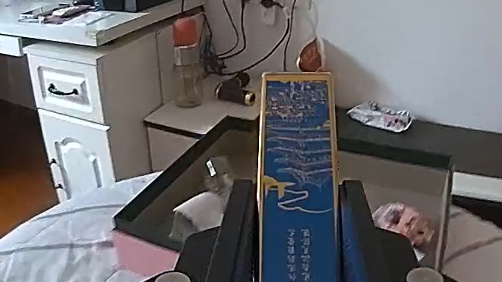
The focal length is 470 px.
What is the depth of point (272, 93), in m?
0.117
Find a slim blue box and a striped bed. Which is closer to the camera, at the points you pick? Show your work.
Slim blue box: pixel (299, 226), depth ≈ 9.5 cm
Striped bed: pixel (13, 264), depth ≈ 36.7 cm
Compare the depths: 9.5 < 36.7
Answer: slim blue box
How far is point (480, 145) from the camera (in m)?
1.282
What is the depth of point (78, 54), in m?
1.123
